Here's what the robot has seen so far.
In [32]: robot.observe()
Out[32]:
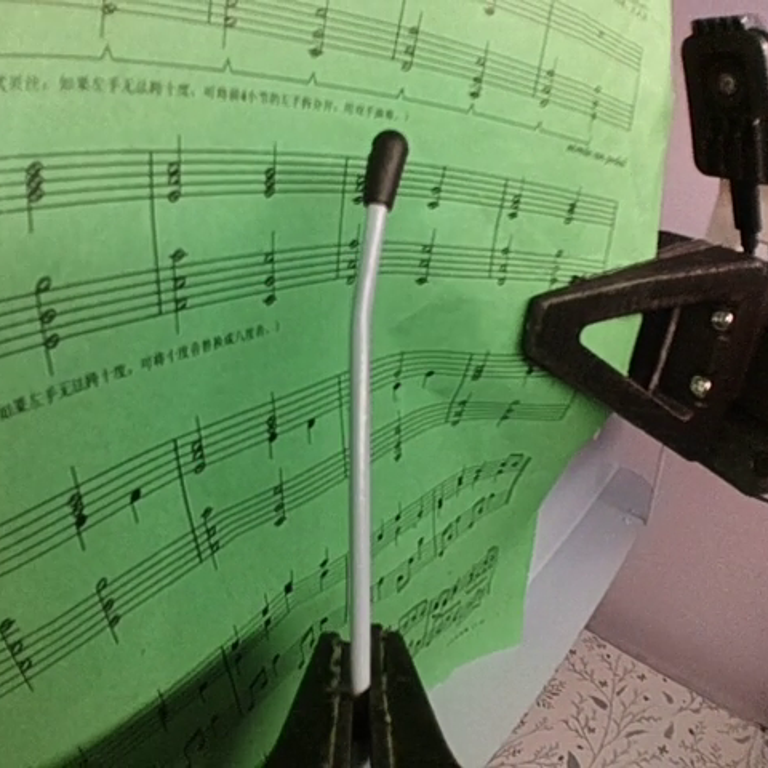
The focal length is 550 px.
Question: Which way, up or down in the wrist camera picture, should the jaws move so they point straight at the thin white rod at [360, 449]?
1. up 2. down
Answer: 1.

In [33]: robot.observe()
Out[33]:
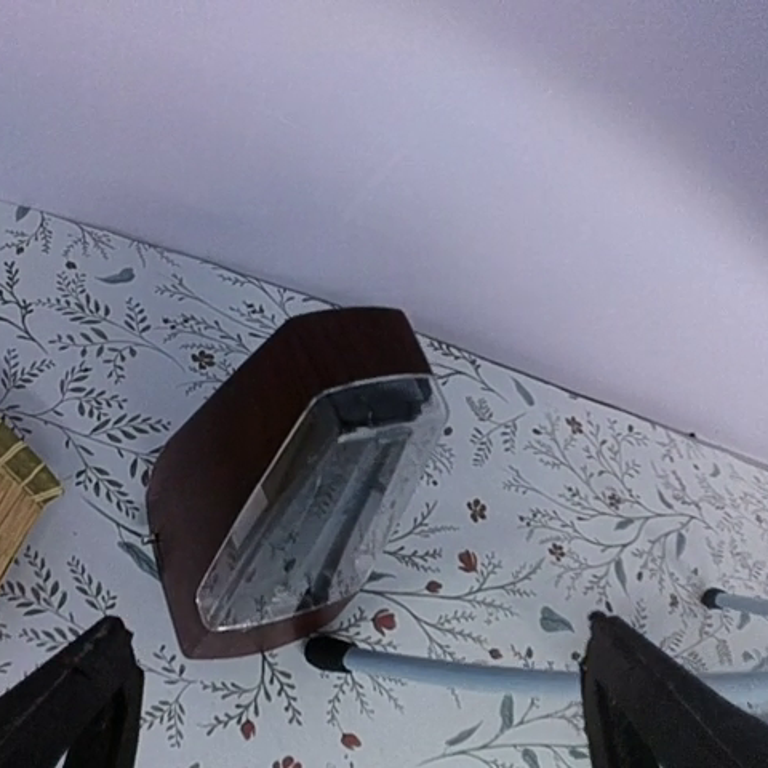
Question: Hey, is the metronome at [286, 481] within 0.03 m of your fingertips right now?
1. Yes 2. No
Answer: 2.

